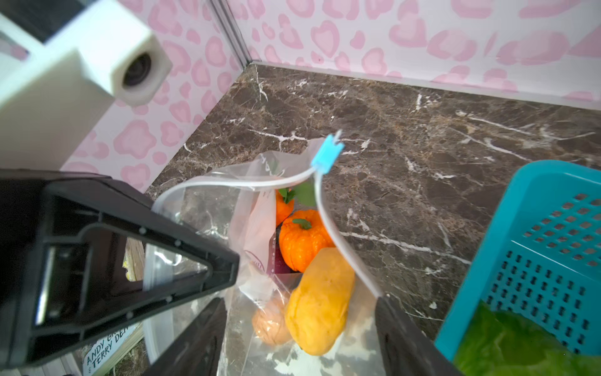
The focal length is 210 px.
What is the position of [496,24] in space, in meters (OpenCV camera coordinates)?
(0.303, -0.234, 0.322)

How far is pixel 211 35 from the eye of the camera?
1.891 feet

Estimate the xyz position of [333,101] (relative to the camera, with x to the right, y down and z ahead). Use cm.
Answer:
(7.5, -17.8, 46.3)

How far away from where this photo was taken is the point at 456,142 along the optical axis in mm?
344

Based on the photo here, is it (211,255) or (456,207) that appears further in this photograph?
(456,207)

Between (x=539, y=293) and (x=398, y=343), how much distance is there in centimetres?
29.3

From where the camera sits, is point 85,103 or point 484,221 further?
point 484,221

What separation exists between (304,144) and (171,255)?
1.153ft

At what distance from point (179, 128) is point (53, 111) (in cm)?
56.9

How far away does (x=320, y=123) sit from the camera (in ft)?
1.46

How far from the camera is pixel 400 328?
0.238 ft

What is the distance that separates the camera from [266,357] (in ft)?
0.92

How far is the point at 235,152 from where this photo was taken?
0.47 metres

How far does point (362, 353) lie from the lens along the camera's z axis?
10.11 inches

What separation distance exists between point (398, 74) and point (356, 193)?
29.0cm

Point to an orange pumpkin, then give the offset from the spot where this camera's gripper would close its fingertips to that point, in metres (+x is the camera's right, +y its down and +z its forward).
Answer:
(301, 240), offset (0.004, 0.005, 0.143)

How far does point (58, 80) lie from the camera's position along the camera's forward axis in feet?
0.27

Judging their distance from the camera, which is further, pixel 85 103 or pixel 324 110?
pixel 324 110
